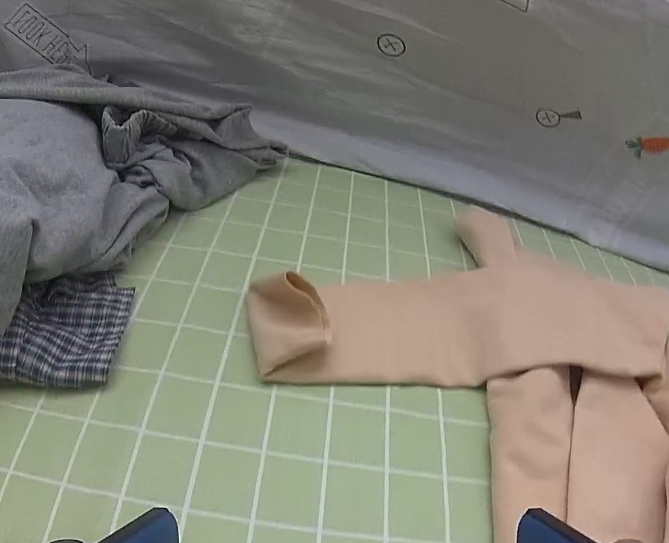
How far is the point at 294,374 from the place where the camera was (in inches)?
13.76

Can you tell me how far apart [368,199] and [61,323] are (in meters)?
0.34

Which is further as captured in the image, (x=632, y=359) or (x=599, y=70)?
(x=599, y=70)

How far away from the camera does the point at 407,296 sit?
0.44 meters

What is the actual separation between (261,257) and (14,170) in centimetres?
22.0

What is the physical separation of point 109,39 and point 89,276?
33.5 cm

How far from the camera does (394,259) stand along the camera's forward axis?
482 mm

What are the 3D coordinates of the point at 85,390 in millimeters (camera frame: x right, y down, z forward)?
(-166, 72, 314)

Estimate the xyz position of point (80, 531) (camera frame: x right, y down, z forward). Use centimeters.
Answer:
(-14.3, 13.6, 23.8)

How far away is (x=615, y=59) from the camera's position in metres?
0.47

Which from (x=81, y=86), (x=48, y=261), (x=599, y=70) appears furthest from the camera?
(x=599, y=70)

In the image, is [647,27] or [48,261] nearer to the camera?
[48,261]

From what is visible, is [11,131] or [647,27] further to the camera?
[647,27]

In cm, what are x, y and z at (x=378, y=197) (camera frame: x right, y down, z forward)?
(4.7, -8.2, 57.1)

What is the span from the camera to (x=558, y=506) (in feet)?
0.95

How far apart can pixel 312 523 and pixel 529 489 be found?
141 mm

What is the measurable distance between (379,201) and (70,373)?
14.30 inches

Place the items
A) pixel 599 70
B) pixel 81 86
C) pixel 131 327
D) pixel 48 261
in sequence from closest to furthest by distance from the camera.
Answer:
1. pixel 48 261
2. pixel 131 327
3. pixel 81 86
4. pixel 599 70

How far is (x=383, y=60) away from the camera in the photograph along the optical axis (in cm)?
53.8

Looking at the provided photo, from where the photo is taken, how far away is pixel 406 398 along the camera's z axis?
35.4 cm

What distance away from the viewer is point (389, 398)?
1.152 ft

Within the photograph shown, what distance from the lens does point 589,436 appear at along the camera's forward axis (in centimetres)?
33.6

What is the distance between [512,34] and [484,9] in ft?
0.13
